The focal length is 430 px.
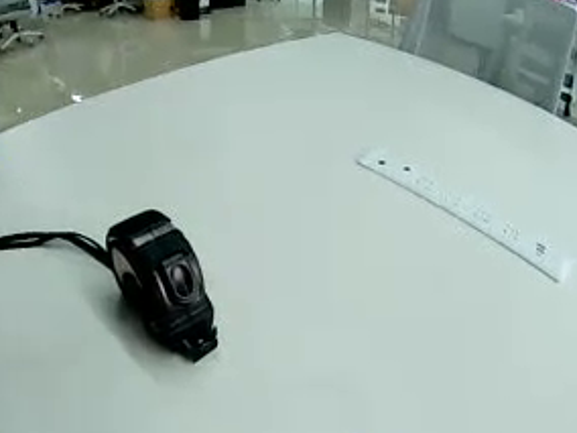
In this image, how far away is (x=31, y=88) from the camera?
9.569 feet

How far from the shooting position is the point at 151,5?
4.47 metres

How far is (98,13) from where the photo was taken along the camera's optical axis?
4.89 m

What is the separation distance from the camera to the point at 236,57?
86.6 cm

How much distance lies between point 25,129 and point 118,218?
318mm

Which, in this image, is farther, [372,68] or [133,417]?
[372,68]

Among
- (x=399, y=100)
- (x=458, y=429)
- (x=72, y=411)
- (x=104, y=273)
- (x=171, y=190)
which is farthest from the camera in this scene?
(x=399, y=100)

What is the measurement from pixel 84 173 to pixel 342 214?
0.31 m

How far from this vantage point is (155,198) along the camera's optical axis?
450mm

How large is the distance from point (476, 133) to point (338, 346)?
0.51m

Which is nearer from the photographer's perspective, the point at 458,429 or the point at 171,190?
the point at 458,429

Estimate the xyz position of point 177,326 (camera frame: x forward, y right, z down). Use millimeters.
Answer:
(287, -76, 77)

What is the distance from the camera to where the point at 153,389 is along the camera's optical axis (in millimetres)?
273

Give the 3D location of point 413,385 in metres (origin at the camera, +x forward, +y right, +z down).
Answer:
(0.300, 0.100, 0.121)

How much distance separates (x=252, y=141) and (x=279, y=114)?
99 millimetres

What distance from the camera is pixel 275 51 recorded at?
91.8cm

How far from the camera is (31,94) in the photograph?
9.224 feet

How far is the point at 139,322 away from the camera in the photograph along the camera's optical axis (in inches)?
12.49

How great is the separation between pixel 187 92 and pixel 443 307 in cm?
53.3

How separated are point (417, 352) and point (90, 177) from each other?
0.40 meters

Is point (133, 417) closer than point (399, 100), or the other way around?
point (133, 417)

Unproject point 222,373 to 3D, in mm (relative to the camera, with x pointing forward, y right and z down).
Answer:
(291, -44, 111)

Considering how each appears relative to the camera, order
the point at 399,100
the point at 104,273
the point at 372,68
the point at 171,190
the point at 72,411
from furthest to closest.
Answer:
1. the point at 372,68
2. the point at 399,100
3. the point at 171,190
4. the point at 104,273
5. the point at 72,411
